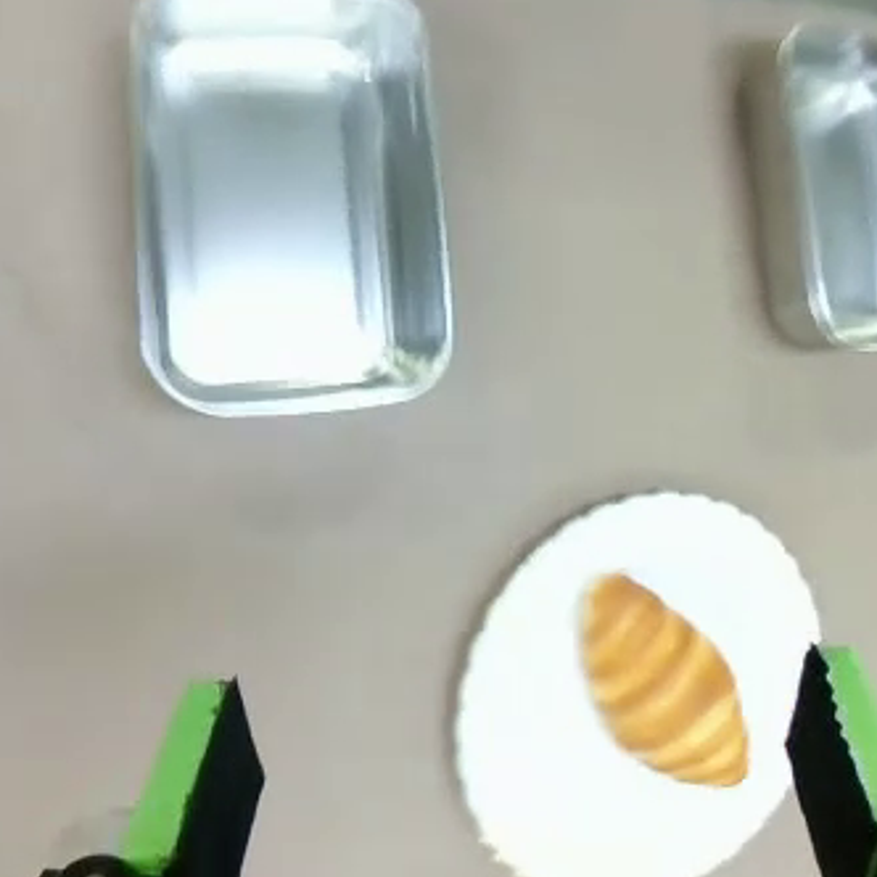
distance between the bread at [666, 690] and the container at [291, 233]: 11.2 in.
the bread at [666, 690]_width: 2.6 in.
